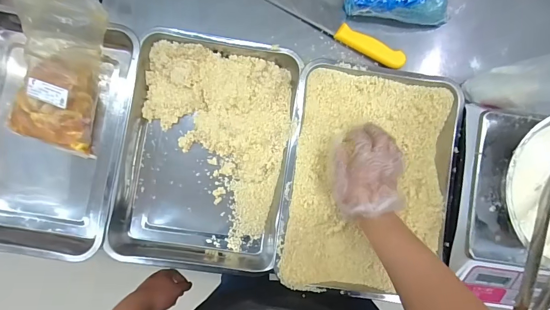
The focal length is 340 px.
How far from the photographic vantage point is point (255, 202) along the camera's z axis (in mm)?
595

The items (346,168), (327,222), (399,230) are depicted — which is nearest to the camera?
(399,230)

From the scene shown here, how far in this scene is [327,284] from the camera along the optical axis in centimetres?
57.0

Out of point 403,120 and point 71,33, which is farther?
point 403,120

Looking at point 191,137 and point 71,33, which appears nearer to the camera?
point 71,33

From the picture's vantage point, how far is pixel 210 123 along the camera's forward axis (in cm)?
58.1

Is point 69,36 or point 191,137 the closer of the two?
point 69,36

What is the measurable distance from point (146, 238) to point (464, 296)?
49.0 cm

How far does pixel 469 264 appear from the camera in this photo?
51.6 centimetres

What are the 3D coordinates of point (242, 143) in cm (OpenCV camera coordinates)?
(-5.6, -2.0, 57.8)

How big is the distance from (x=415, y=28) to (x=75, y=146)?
0.637 m

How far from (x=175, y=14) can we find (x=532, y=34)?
2.258 ft

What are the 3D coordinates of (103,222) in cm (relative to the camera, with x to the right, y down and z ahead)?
(-27.4, 10.9, 53.6)

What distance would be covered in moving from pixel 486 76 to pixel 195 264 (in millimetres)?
589

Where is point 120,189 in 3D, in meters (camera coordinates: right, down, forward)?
(-0.256, 0.058, 0.554)

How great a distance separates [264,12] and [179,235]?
42.9 cm

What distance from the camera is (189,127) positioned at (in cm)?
59.3

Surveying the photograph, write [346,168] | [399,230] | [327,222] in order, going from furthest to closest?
[327,222] > [346,168] > [399,230]

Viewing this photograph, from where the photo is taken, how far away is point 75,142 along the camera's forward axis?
55.5 centimetres

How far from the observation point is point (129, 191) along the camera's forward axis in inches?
22.45

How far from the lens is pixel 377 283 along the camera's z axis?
0.567 m

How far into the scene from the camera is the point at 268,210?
1.950 feet

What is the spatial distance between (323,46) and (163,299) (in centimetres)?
53.5
